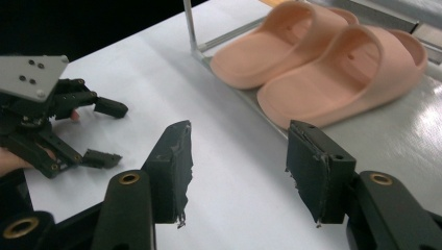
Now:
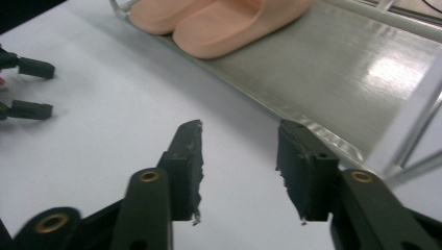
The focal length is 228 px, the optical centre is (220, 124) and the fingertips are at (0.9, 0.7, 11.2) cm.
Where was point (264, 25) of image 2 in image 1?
[364, 102]
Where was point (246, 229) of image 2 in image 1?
out of view
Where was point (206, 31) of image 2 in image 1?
[298, 101]
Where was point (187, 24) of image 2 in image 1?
[274, 87]
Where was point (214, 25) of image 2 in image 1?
[306, 95]
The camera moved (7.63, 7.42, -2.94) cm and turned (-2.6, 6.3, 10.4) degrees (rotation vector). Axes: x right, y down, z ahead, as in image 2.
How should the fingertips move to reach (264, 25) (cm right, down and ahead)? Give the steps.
In image 1: (364, 102)
Lens distortion: small
Corrected for the turn = (364, 102) rotated by (2.6, -6.3, -10.4) degrees = (325, 71)
Parallax in x = 325 - 264 = 61 px
Pixels from centre = 325 - 220 = 105 px
Depth = (focal length × move right - pixels from centre × move ahead) / parallax = (228 × 7.63 - 105 × (-2.94)) / 61 = (1739.64 - (-308.7)) / 61 = 2048.34 / 61 = 33.6 cm
Right of the camera ≈ 6.5 cm
Down from the camera ≈ -14.8 cm
Offset = (right, down, depth) - fingertips = (6.5, -14.8, 33.6) - (0.9, 0.7, 11.2) = (5.6, -15.5, 22.4) cm
Is that point where the fingertips would close? no
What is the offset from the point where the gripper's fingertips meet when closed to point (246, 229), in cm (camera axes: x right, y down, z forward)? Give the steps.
In image 1: out of view, so can't triangulate
Depth ≈ 21.3 cm
Right of the camera = (x - centre x) × depth / focal length = (246 - 220) × 21.3 / 228 = 2.4 cm
Down from the camera = (y - centre y) × depth / focal length = (229 - 124) × 21.3 / 228 = 9.8 cm
Offset = (right, down, depth) - fingertips = (2.4, 9.8, 21.3) - (0.9, 0.7, 11.2) = (1.5, 9.1, 10.1) cm
Is that point where the fingertips would close? no
